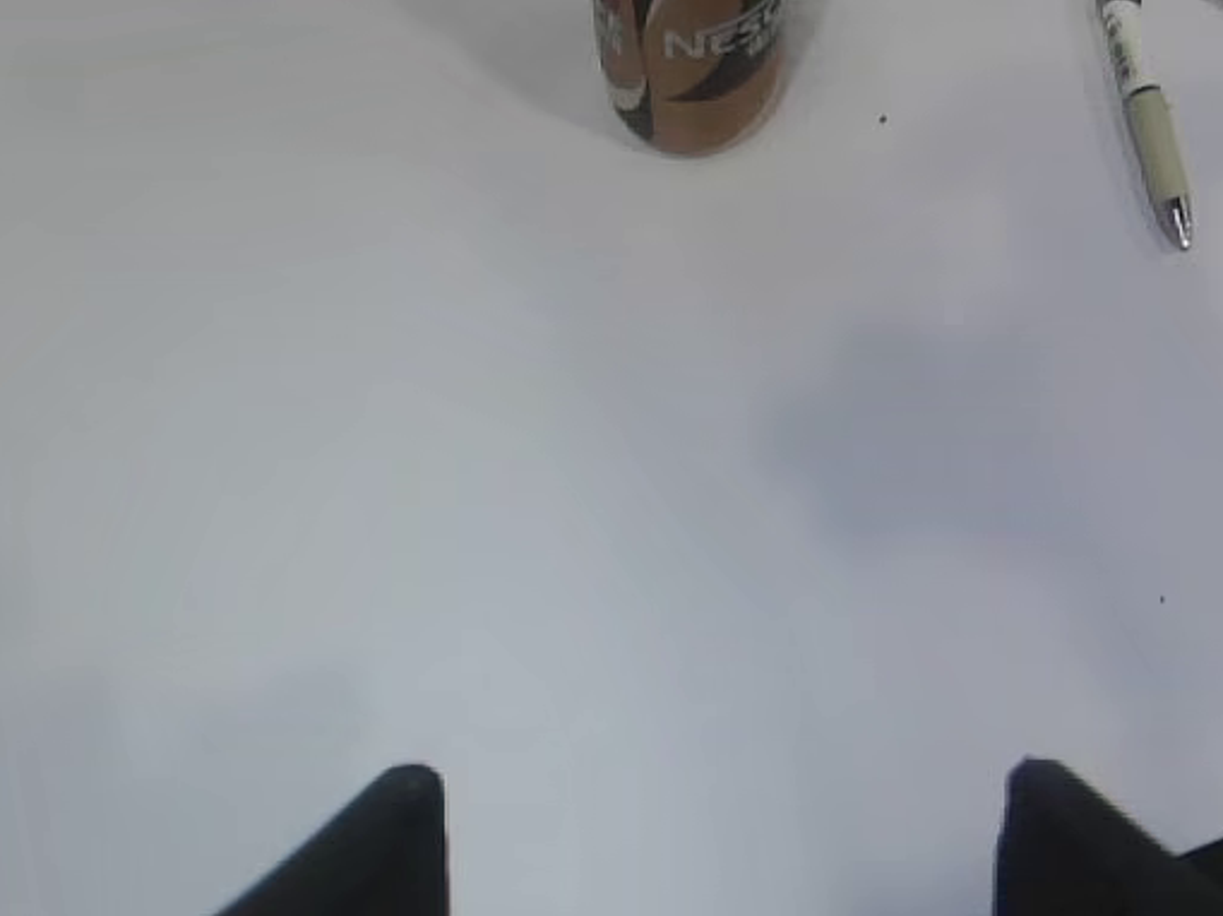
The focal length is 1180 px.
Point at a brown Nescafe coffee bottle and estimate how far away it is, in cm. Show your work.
Position in the image: (690, 63)
Endpoints: (606, 75), (777, 75)
Apparent size = 777 − 606 = 171 px
Actual size ≈ 5.2 cm
Depth = focal length × actual size / apparent size = 1180 × 5.2 / 171 = 35.9 cm
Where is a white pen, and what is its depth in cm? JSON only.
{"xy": [1144, 104], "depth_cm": 38.7}
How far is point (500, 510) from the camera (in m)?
0.371
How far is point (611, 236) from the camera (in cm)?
39.0
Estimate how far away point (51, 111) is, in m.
0.402
